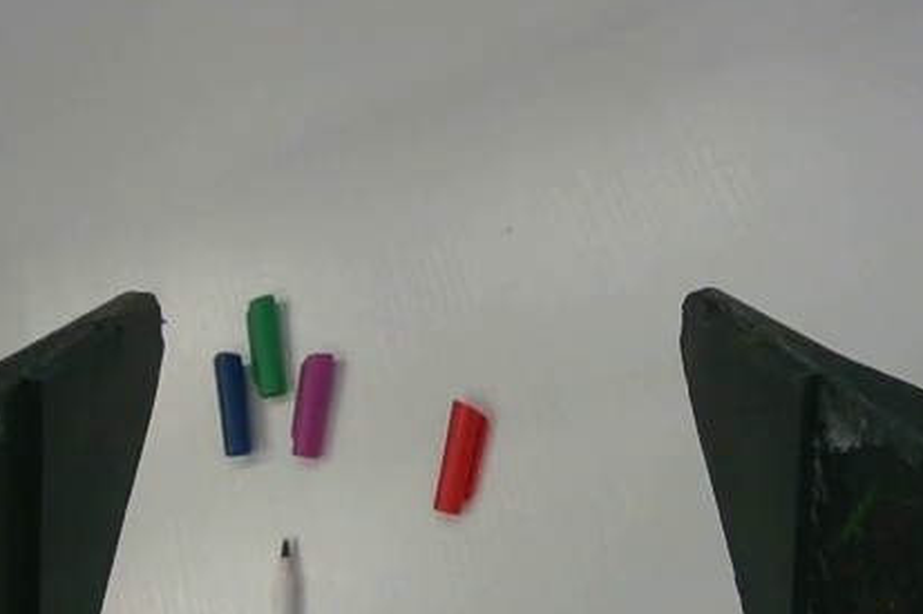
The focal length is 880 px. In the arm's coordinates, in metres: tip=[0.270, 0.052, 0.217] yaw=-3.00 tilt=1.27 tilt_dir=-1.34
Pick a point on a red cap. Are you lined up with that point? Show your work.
Red cap: at (468, 427)
Spot straight below the gripper: (567, 440)
Offset right in the image ≈ -0.036 m
Offset up in the image ≈ 0.005 m
Image right, in the arm's axes = (cos(yaw), sin(yaw)) = (cos(-3.00), sin(-3.00)) = (-0.990, -0.141)
Image up, in the arm's axes = (-sin(yaw), cos(yaw)) = (0.141, -0.990)
Move = offset right × image right + offset up × image up = -0.036 × (-0.990, -0.141) + 0.005 × (0.141, -0.990) = (0.036, 0.000) m
Target = tip + move = (0.270, 0.052) + (0.036, 0.000) = (0.306, 0.052) m
Distance to move = √(0.036² + 0.000²) = 0.036 m
Lined up (within 0.02 m)? 0.036 ≥ 0.02, so no
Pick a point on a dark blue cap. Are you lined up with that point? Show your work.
Dark blue cap: at (235, 411)
Spot straight below the gripper: (567, 440)
Offset right in the image ≈ -0.131 m
Offset up in the image ≈ 0.014 m
Image right, in the arm's axes = (cos(yaw), sin(yaw)) = (cos(-3.00), sin(-3.00)) = (-0.990, -0.141)
Image up, in the arm's axes = (-sin(yaw), cos(yaw)) = (0.141, -0.990)
Move = offset right × image right + offset up × image up = -0.131 × (-0.990, -0.141) + 0.014 × (0.141, -0.990) = (0.132, 0.005) m
Target = tip + move = (0.270, 0.052) + (0.132, 0.005) = (0.402, 0.057) m
Distance to move = √(0.132² + 0.005²) = 0.132 m
Lined up (within 0.02 m)? 0.132 ≥ 0.02, so no
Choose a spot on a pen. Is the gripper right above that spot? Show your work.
Pen: at (284, 595)
Spot straight below the gripper: (567, 440)
Offset right in the image ≈ -0.110 m
Offset up in the image ≈ -0.055 m
Image right, in the arm's axes = (cos(yaw), sin(yaw)) = (cos(-3.00), sin(-3.00)) = (-0.990, -0.141)
Image up, in the arm's axes = (-sin(yaw), cos(yaw)) = (0.141, -0.990)
Move = offset right × image right + offset up × image up = -0.110 × (-0.990, -0.141) + (-0.055) × (0.141, -0.990) = (0.101, 0.070) m
Target = tip + move = (0.270, 0.052) + (0.101, 0.070) = (0.371, 0.122) m
Distance to move = √(0.101² + 0.070²) = 0.123 m
Lined up (within 0.02 m)? 0.123 ≥ 0.02, so no
